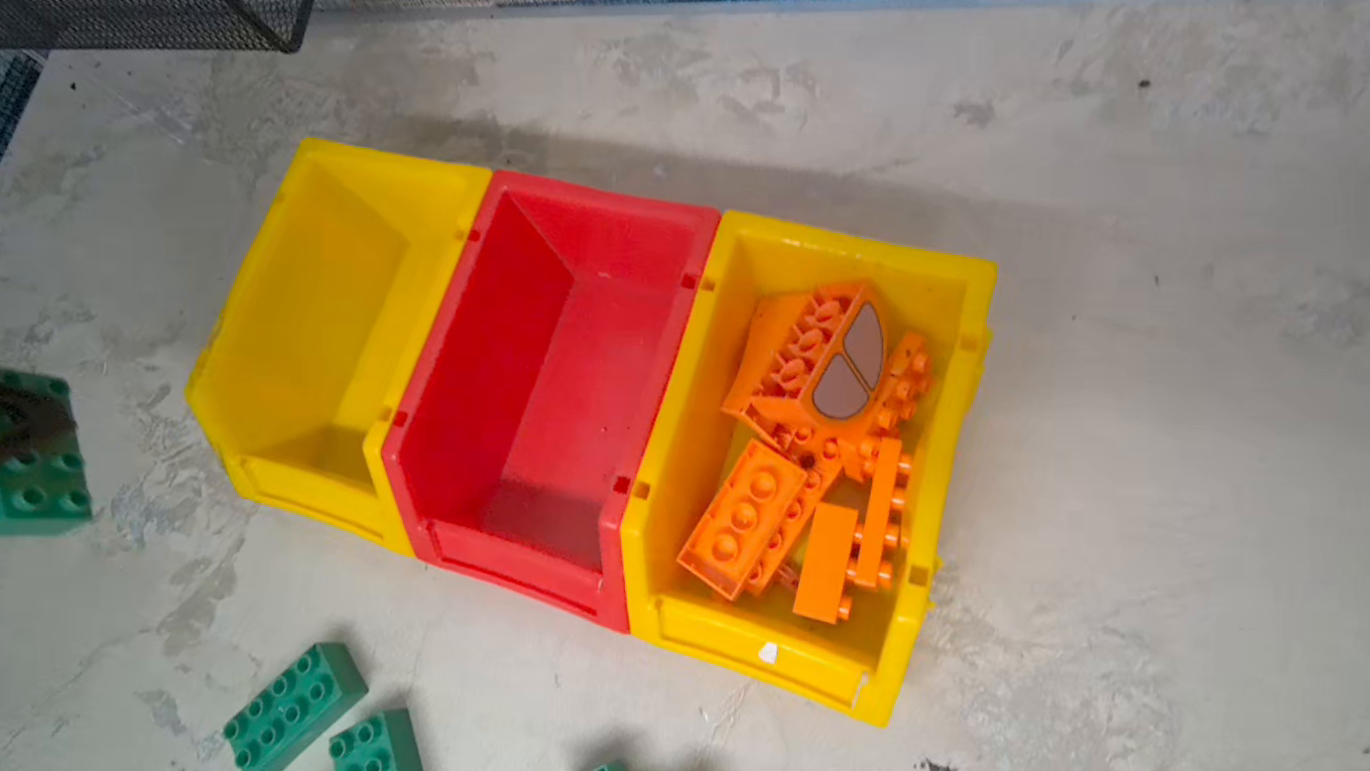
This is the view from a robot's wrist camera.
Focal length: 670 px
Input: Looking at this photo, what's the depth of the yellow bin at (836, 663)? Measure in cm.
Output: It's roughly 27.6 centimeters from the lens.
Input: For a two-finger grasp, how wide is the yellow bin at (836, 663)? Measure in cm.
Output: My estimate is 11.8 centimeters.
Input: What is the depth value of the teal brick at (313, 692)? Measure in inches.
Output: The teal brick at (313, 692) sits about 13.4 inches away.
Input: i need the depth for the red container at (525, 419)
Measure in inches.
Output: 14.8 inches from the camera.
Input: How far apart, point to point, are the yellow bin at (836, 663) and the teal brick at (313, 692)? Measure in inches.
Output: approx 10.6 inches
